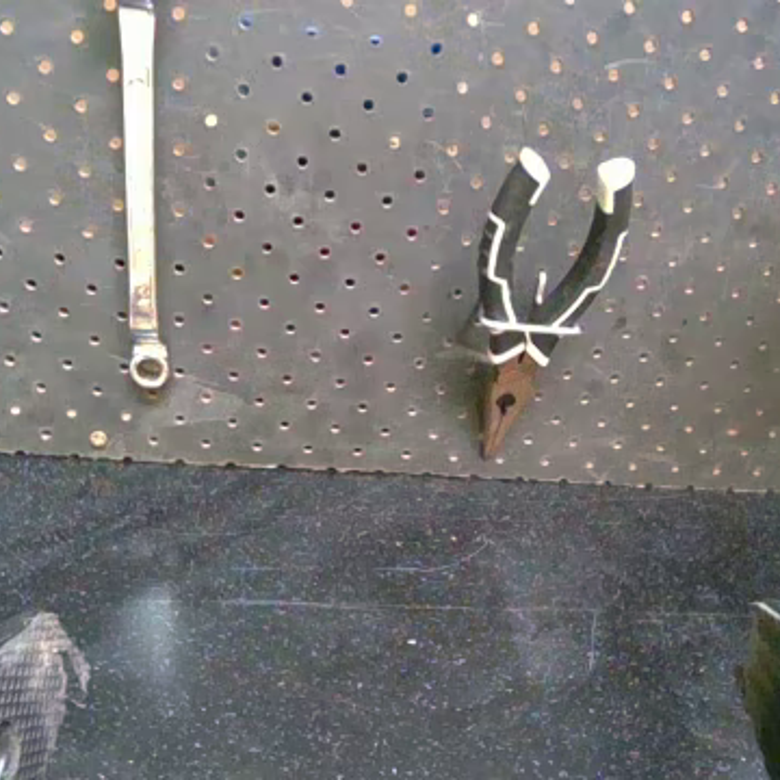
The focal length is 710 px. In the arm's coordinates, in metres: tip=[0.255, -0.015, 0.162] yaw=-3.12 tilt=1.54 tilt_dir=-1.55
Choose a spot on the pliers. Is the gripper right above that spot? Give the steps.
Pliers: at (523, 339)
Spot straight below the gripper: below the picture
Error right in the picture ~ 0.055 m
Error up in the picture ~ 0.228 m
Picture right, in the arm's axes = (cos(yaw), sin(yaw)) = (cos(-3.12), sin(-3.12)) = (-1.000, -0.022)
Picture up, in the arm's axes = (-sin(yaw), cos(yaw)) = (0.022, -1.000)
Move = error right * picture right + error up * picture up = 0.055 * (-1.000, -0.022) + 0.228 * (0.022, -1.000) = (-0.050, -0.229) m
Target = tip + move = (0.255, -0.015) + (-0.050, -0.229) = (0.205, -0.244) m
Distance to move = sqrt((-0.050)**2 + (-0.229)**2) = 0.234 m
Lined up (within 0.02 m)? 0.234 >= 0.02, so no
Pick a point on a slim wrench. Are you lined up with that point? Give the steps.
Slim wrench: at (137, 120)
Spot straight below the gripper: below the picture
Error right in the picture ~ -0.120 m
Error up in the picture ~ 0.226 m
Picture right, in the arm's axes = (cos(yaw), sin(yaw)) = (cos(-3.12), sin(-3.12)) = (-1.000, -0.022)
Picture up, in the arm's axes = (-sin(yaw), cos(yaw)) = (0.022, -1.000)
Move = error right * picture right + error up * picture up = -0.120 * (-1.000, -0.022) + 0.226 * (0.022, -1.000) = (0.125, -0.223) m
Target = tip + move = (0.255, -0.015) + (0.125, -0.223) = (0.380, -0.238) m
Distance to move = sqrt(0.125**2 + (-0.223)**2) = 0.256 m
Lined up (within 0.02 m)? 0.256 >= 0.02, so no
